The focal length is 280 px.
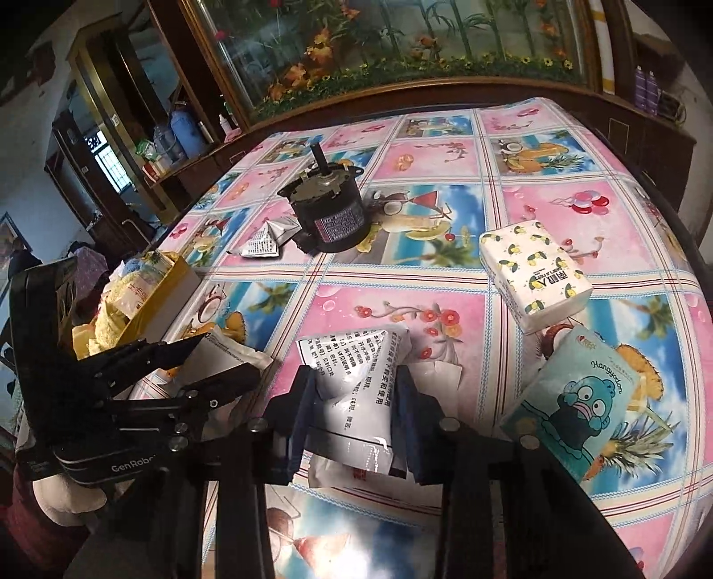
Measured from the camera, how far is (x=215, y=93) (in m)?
1.148

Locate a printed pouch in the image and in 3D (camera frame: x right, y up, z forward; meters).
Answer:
(356,379), at (0.002, -0.035, 0.123)

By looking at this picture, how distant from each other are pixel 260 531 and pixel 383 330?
0.106 m

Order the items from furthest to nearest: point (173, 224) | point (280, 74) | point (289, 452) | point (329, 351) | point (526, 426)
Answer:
point (280, 74) → point (173, 224) → point (329, 351) → point (526, 426) → point (289, 452)

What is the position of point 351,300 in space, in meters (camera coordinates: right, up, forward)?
(-0.001, 0.002, 0.200)

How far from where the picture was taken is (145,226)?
9.374 ft

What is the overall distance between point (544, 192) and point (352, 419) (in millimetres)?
265

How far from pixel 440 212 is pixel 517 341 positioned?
0.464 ft

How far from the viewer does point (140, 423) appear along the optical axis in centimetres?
9.0

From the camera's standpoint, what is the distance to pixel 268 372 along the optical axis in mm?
181

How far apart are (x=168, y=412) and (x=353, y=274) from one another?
0.163 metres

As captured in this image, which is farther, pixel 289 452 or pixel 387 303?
pixel 387 303

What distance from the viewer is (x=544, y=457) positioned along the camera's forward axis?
0.056m

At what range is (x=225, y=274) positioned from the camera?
0.280 m

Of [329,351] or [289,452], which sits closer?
[289,452]

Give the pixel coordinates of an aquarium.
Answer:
(401,40)

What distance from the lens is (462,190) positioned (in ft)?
0.808

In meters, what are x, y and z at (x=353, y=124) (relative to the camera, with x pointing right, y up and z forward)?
(0.000, 0.393, 0.517)

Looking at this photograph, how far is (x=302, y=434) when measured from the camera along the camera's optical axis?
0.280ft
